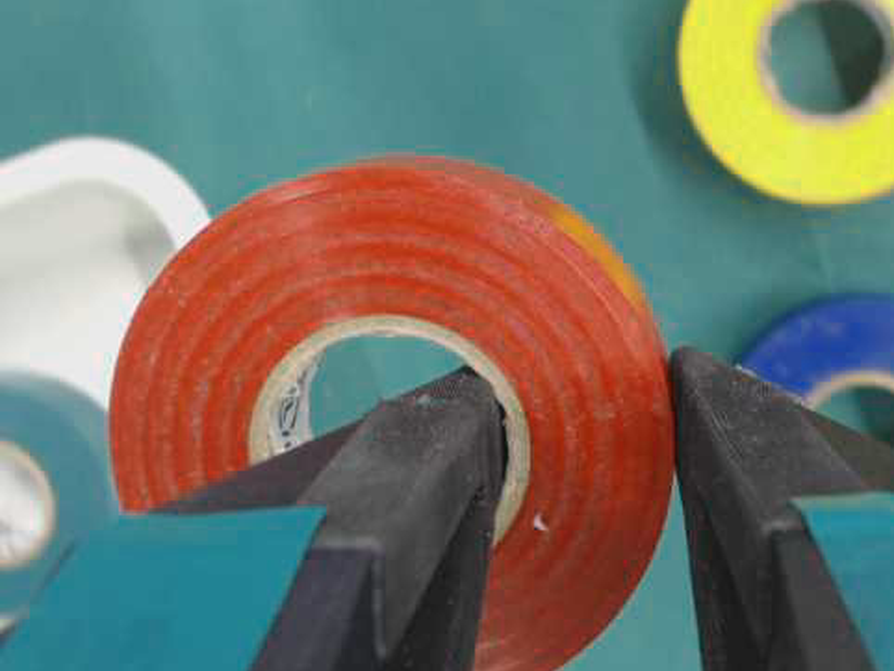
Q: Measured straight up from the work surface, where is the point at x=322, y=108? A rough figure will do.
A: about 0 millimetres
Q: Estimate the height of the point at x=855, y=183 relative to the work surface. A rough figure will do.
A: about 19 millimetres
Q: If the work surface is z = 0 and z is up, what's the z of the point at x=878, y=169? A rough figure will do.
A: about 19 millimetres
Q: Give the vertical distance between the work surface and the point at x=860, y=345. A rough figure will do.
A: about 18 millimetres
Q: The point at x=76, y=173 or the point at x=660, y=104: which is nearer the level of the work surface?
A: the point at x=660, y=104
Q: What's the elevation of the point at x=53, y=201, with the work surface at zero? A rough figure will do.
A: about 31 millimetres
